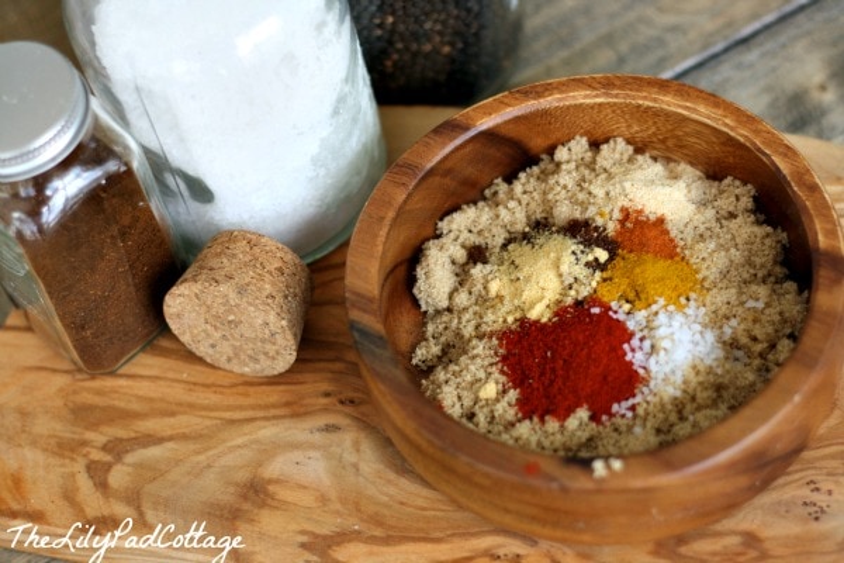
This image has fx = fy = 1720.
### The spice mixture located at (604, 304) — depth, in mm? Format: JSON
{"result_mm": 572}

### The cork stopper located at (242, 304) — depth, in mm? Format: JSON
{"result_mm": 588}

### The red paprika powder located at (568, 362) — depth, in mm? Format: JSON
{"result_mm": 557}

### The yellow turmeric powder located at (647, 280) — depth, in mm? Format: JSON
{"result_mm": 575}

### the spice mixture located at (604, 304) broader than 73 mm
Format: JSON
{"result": true}

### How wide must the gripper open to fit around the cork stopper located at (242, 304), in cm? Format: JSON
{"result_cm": 4.8}

